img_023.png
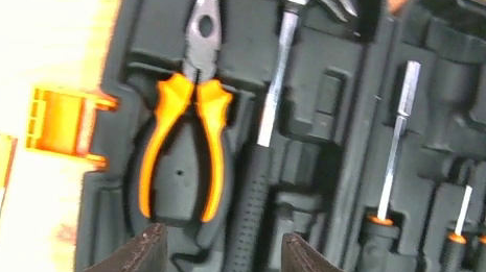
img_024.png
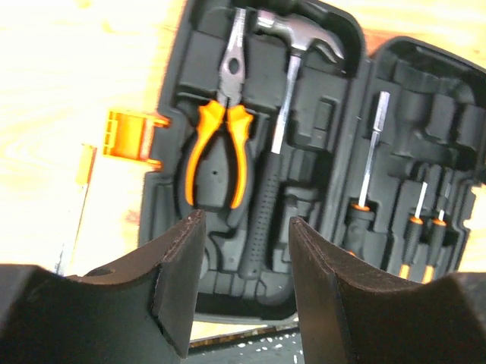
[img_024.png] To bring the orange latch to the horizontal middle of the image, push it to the right.
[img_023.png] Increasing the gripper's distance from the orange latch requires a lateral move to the right.
